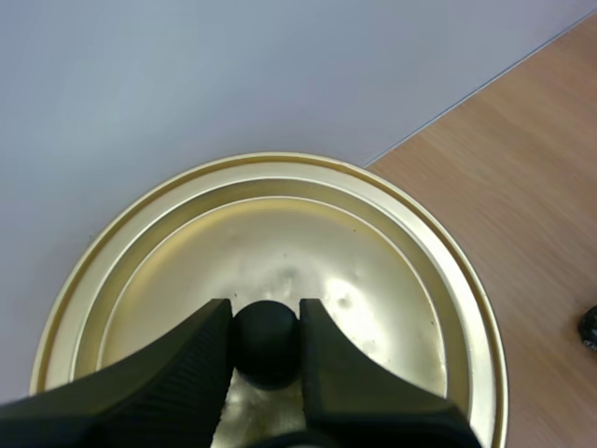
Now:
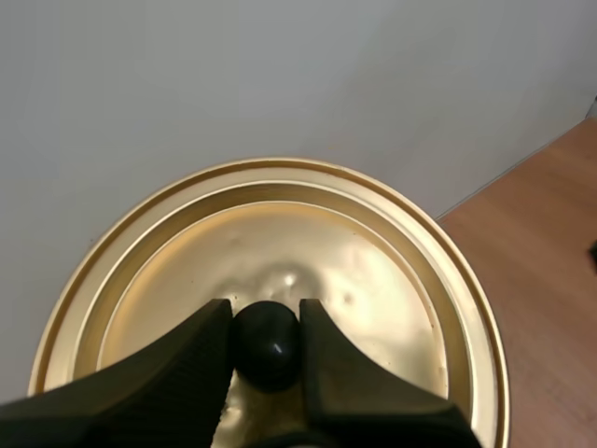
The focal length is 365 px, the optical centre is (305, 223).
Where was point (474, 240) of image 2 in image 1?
[505, 131]
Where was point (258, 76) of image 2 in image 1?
out of view
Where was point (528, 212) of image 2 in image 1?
[574, 94]
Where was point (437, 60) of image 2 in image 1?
out of view
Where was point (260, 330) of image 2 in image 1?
moved
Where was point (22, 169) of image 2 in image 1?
out of view
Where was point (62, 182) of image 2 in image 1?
out of view
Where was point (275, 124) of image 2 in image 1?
out of view
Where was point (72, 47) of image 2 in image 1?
out of view
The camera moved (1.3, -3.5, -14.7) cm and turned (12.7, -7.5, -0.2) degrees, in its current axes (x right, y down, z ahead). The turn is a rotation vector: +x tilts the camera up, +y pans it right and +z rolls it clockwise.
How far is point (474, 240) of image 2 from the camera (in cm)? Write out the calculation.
In image 1: (505, 131)
Lens distortion: small
With the camera's turn undone = (505, 131) rotated by (-12.7, 7.5, 0.2) degrees = (565, 211)
Disparity in x = 565 - 474 = 91 px
Pixels from centre = 565 - 305 = 260 px
Depth = (focal length * move right - pixels from centre * move ahead) / disparity = (365 * 1.3 - 260 * (-14.7)) / 91 = (474.5 - (-3822)) / 91 = 4296.5 / 91 = 47.2 cm
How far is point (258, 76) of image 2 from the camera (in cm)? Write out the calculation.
In image 1: out of view, so can't triangulate
Estimated depth: about 21.1 cm
